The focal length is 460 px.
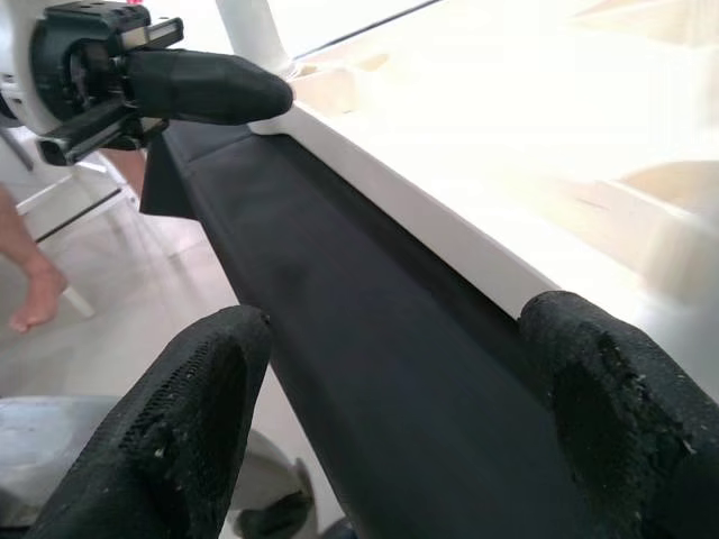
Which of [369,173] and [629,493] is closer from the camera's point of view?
[629,493]

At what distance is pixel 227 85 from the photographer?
213 millimetres

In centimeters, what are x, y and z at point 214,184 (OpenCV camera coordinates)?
(-10.4, -5.7, 32.6)

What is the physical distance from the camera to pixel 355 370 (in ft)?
0.597

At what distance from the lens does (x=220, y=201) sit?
0.307 metres

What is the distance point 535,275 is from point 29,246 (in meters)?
1.203

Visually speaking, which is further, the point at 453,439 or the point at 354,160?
the point at 354,160

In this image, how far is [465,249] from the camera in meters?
0.185

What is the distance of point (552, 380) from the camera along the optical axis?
86mm

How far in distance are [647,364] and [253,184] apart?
0.920ft

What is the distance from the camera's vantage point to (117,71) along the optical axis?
0.207m

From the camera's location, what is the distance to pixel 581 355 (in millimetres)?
76

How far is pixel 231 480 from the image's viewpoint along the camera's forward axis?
0.079 metres

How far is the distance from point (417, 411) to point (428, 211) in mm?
84

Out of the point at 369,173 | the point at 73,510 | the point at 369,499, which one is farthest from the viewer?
the point at 369,173

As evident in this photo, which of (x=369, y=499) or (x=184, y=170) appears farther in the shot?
(x=184, y=170)

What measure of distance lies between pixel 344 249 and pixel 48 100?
15.4 centimetres

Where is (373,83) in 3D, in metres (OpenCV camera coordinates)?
(0.010, -0.121, 0.303)

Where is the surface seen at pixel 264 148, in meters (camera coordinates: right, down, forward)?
(-0.073, -0.089, 0.350)

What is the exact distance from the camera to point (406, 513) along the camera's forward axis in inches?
5.47

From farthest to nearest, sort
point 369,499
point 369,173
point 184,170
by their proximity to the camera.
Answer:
point 184,170 → point 369,173 → point 369,499

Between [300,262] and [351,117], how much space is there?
0.490ft

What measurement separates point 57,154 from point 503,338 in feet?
0.636
